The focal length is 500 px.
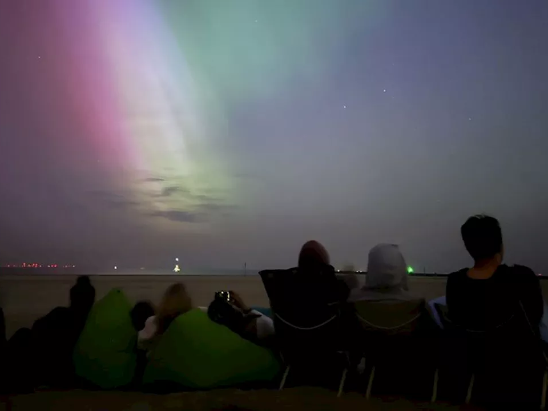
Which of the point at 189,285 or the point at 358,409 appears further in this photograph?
the point at 189,285

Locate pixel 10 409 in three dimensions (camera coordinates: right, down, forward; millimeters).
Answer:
(-2201, 1703, 4133)

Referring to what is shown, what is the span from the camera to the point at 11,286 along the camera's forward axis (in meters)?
34.0

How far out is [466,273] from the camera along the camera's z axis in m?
4.07

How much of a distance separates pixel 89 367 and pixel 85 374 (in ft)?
0.36

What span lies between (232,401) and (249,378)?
752mm

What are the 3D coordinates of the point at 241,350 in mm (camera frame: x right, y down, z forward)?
(-308, 1386, 4784)

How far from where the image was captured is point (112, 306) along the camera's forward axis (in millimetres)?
4990

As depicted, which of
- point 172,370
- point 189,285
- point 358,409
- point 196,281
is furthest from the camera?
point 196,281

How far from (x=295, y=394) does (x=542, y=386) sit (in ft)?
6.31

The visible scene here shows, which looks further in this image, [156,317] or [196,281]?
[196,281]

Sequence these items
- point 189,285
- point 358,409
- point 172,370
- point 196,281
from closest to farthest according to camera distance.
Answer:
point 358,409 < point 172,370 < point 189,285 < point 196,281

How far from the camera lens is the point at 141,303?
637 cm

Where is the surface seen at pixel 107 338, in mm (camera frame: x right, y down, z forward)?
(-1655, 1318, 4934)

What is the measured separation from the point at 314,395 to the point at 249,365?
2.42 ft

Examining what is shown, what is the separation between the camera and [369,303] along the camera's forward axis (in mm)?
4429

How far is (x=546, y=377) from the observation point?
12.2 ft

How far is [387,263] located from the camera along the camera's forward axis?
449cm

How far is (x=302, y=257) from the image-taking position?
493cm

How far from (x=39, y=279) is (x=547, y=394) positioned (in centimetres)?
5197

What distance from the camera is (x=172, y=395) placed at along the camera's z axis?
4.43 metres

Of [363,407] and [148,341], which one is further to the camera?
[148,341]

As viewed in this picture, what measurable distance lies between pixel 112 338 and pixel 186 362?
865mm
